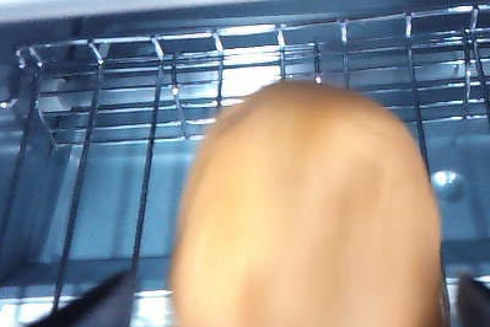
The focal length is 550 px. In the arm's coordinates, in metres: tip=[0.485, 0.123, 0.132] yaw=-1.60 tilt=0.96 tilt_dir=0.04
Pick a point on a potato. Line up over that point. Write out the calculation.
Potato: pixel (312, 266)
Going straight down, the gripper lands at: (302, 283)
Gap right in the image ~ 0.006 m
Gap up in the image ~ -0.020 m (measured in the arm's xy plane; from this camera angle, the point appears above the landing spot)
Image right, in the arm's axes = (cos(yaw), sin(yaw)) = (cos(-1.60), sin(-1.60)) = (-0.029, -1.000)
Image up, in the arm's axes = (-sin(yaw), cos(yaw)) = (1.000, -0.029)
Move = gap right * image right + gap up * image up = 0.006 * (-0.029, -1.000) + (-0.020) * (1.000, -0.029) = (-0.020, -0.005) m
Goal = tip + move = (0.485, 0.123) + (-0.020, -0.005) = (0.465, 0.118) m
Length of the move = sqrt((-0.020)**2 + (-0.005)**2) = 0.021 m
Lined up to begin with (within 0.02 m)? 0.021 >= 0.02, so no
